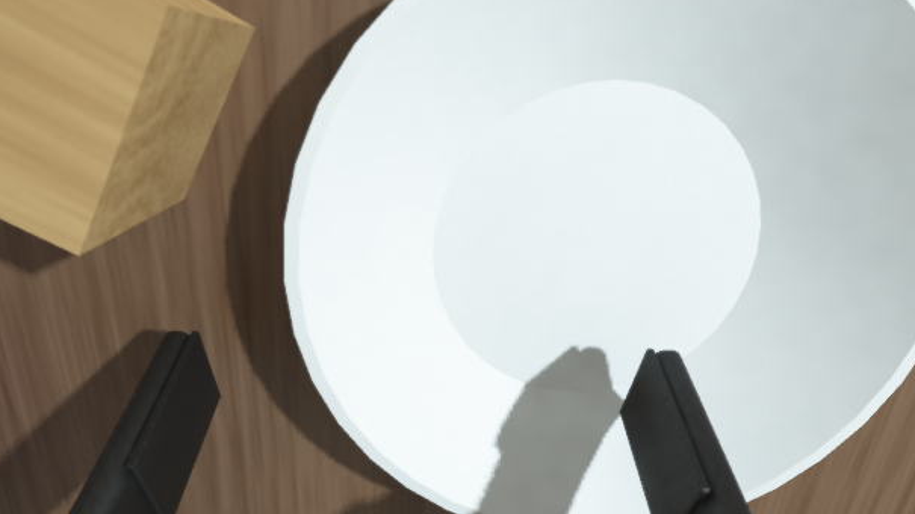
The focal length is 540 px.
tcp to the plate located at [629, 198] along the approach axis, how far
Along the gripper's pointing direction, the plate lies ahead of the fingertips by 2.4 cm.
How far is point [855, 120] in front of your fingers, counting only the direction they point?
Moving straight along its axis, the tool tip reaches the level of point [855, 120] after 2.1 cm.
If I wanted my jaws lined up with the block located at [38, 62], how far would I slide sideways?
The off-center distance of the block located at [38, 62] from the gripper centerline is 5.6 cm to the left.
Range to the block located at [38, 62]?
The range from the camera to the block located at [38, 62] is 7.9 cm.
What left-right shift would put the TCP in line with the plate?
With respect to the gripper tips, the lateral displacement of the plate is 4.8 cm to the right.
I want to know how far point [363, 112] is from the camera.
The camera is separated from point [363, 112] by 10.3 cm.
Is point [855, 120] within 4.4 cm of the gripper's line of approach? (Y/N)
N
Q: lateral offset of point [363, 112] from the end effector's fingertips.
The lateral offset of point [363, 112] from the gripper fingertips is 1.1 cm to the left.
